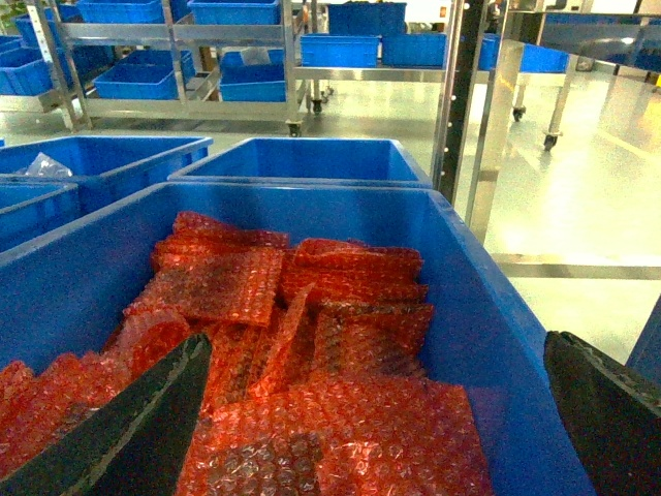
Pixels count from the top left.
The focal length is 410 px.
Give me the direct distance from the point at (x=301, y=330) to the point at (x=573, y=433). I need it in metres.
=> 0.287 metres
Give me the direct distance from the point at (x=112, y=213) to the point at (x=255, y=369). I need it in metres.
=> 0.214 metres
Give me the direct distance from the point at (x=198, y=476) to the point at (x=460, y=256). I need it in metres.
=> 0.229 metres
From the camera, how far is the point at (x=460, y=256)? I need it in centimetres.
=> 32.2 centimetres
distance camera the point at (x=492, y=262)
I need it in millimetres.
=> 295 millimetres
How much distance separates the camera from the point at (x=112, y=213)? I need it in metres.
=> 0.396 metres
